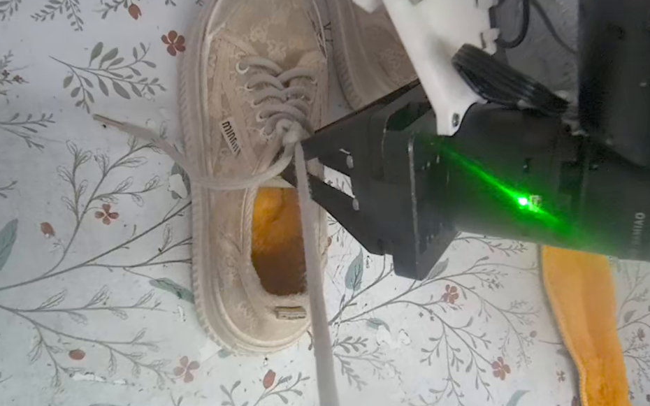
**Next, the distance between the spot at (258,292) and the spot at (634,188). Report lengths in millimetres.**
around 177 millimeters

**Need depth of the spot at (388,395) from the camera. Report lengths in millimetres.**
around 328 millimeters

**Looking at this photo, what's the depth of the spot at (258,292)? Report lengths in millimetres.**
around 250 millimeters

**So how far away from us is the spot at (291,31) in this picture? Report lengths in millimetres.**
around 322 millimeters

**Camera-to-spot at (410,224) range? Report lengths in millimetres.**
around 201 millimeters

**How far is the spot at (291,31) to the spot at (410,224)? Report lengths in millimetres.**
around 177 millimeters

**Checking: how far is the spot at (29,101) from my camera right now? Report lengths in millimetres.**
around 292 millimeters

